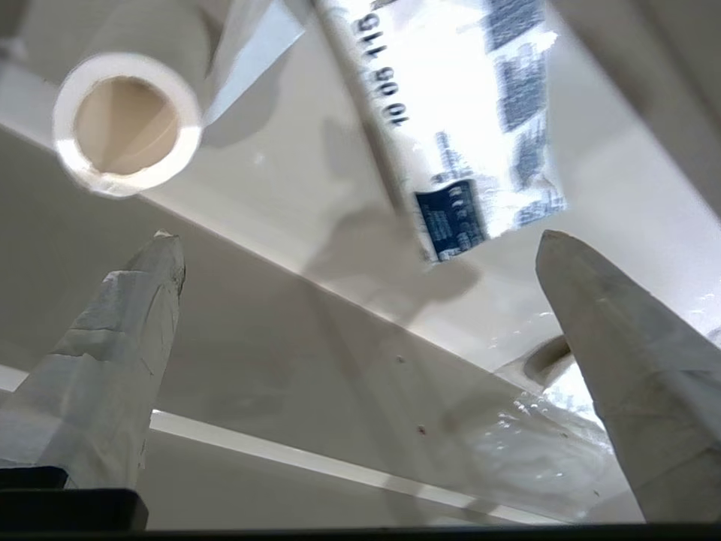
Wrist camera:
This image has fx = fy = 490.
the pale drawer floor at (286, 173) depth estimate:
0.316 m
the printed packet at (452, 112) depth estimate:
0.260 m
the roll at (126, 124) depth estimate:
0.193 m
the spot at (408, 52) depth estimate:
0.237 m
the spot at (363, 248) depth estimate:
0.372 m
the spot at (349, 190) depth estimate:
0.336 m
